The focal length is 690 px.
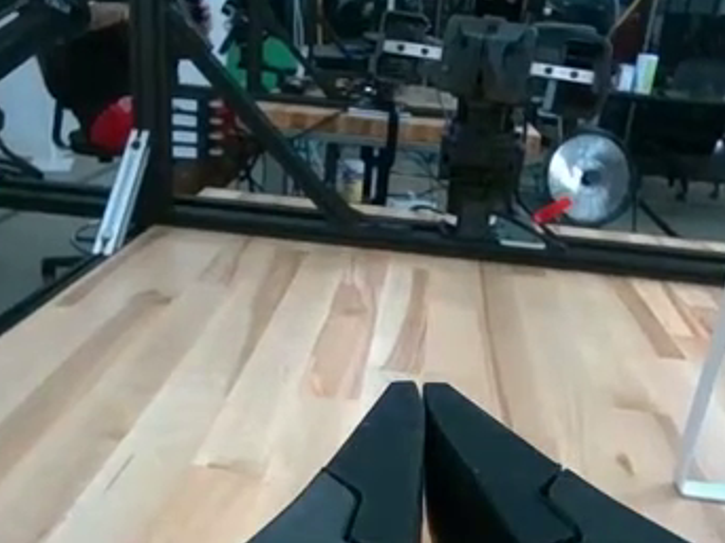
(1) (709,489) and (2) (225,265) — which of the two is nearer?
(1) (709,489)

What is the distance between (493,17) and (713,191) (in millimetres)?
4580

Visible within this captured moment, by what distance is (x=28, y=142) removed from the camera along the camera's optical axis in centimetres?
371.6

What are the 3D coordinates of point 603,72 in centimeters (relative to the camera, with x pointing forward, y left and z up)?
(55.1, -19.2, 15.8)

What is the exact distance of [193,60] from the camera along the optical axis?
29.21 inches

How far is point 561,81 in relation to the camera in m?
0.56

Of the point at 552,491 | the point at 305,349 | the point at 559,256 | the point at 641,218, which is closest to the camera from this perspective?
the point at 552,491

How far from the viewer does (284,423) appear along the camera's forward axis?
1.426ft

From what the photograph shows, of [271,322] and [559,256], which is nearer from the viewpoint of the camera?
[271,322]

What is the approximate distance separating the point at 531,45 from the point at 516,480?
52.5 centimetres

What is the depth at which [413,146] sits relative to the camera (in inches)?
68.07

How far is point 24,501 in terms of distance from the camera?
0.35m

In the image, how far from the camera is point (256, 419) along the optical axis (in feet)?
1.44

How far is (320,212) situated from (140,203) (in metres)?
0.20

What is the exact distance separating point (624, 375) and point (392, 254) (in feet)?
1.00

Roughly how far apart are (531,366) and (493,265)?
0.774 feet

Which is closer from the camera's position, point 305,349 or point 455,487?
point 455,487

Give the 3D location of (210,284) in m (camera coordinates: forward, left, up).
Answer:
(0.643, 0.141, -0.012)

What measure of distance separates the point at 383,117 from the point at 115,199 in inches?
43.53

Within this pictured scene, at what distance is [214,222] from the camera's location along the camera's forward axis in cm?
79.1

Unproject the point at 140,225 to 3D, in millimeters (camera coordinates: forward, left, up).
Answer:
(777, 248, 52)

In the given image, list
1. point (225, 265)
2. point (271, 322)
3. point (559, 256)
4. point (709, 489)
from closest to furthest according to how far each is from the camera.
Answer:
1. point (709, 489)
2. point (271, 322)
3. point (225, 265)
4. point (559, 256)

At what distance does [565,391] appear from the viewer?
501 mm
